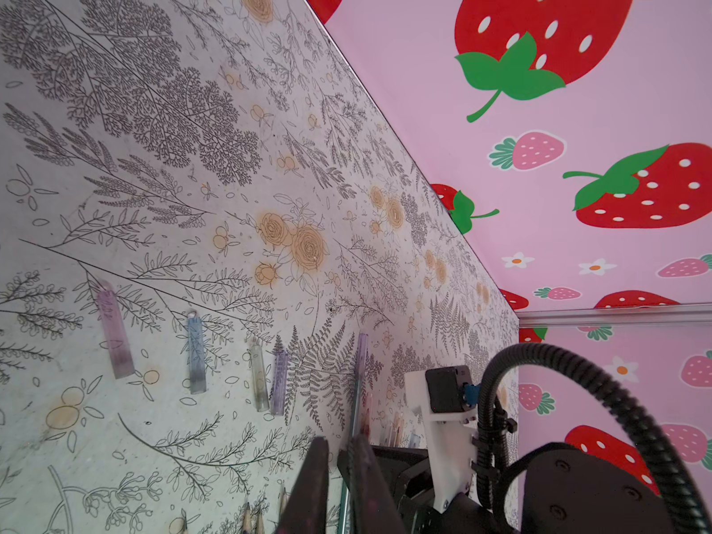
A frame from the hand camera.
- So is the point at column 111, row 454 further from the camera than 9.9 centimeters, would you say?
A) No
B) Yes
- B)
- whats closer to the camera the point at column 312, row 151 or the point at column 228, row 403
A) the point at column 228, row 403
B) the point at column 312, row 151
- A)
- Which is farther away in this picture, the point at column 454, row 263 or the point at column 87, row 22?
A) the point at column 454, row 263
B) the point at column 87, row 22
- A)
